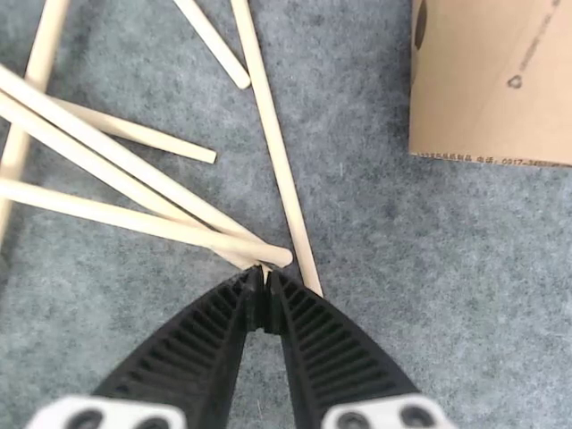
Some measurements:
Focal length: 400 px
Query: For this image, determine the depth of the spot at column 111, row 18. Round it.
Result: 0.14 meters
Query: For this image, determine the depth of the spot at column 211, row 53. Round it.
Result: 0.14 meters
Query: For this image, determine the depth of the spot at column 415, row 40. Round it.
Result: 0.14 meters
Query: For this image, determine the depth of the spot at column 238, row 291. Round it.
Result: 0.12 meters
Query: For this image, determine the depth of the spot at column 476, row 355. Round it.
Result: 0.17 meters
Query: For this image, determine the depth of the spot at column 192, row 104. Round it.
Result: 0.14 meters
